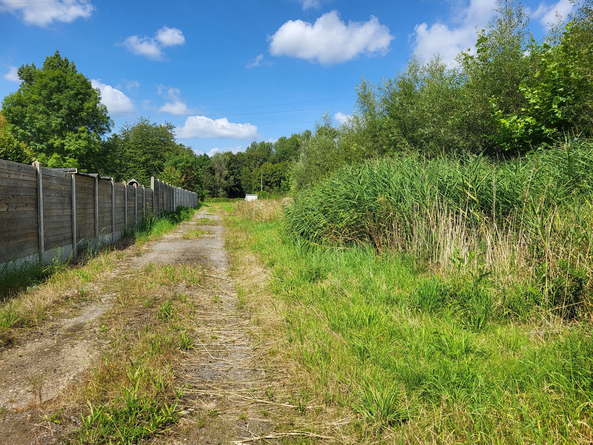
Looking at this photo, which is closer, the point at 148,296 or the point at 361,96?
the point at 148,296

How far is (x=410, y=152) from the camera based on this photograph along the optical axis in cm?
1316

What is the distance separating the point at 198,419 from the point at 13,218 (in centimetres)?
503

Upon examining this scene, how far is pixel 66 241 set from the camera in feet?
21.8

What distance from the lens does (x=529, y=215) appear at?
13.6 ft

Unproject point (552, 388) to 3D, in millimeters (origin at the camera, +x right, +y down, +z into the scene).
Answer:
(1800, 1168, 2172)

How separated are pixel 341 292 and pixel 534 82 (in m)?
11.0

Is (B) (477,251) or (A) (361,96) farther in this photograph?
(A) (361,96)

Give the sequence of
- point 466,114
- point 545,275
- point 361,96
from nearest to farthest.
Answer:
point 545,275, point 466,114, point 361,96

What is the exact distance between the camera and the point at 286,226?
356 inches

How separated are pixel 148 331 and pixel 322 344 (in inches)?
77.6

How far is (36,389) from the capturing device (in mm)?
2400

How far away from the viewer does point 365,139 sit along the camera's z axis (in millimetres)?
17125

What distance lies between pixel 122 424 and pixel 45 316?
266 centimetres

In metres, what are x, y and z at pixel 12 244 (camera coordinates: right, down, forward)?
(-4.58, 0.35, 4.97)

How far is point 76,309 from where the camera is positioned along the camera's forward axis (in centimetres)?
412

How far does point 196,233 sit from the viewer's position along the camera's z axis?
11930 millimetres

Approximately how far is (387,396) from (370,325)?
1.10 metres

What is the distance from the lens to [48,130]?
95.1 ft

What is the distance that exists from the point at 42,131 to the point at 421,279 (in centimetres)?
3698

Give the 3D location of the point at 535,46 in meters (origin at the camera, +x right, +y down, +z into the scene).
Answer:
(8.11, -5.95, 10.46)

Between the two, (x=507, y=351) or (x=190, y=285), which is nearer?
(x=507, y=351)

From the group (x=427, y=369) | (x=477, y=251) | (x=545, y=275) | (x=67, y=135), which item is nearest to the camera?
(x=427, y=369)
